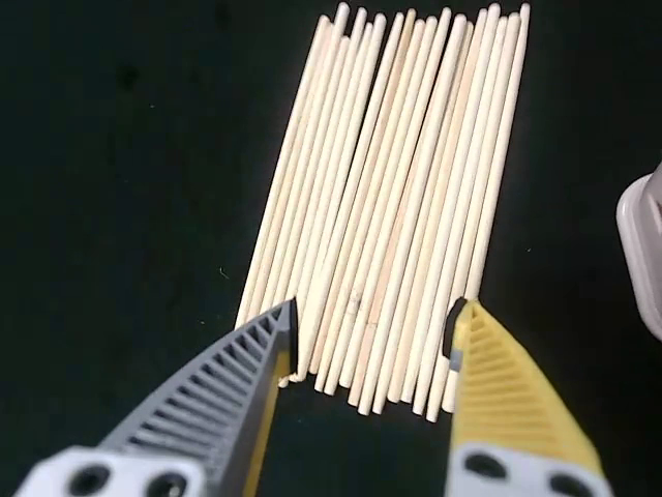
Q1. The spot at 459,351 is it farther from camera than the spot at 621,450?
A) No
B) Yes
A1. A

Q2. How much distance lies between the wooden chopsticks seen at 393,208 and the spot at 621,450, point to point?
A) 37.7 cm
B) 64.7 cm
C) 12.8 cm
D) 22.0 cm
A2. C

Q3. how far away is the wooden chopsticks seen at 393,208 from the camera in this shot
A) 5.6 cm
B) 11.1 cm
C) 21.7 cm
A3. C

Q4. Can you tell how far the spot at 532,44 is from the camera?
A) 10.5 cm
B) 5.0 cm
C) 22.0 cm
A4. C

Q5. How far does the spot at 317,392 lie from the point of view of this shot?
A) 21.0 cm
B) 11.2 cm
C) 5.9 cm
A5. A

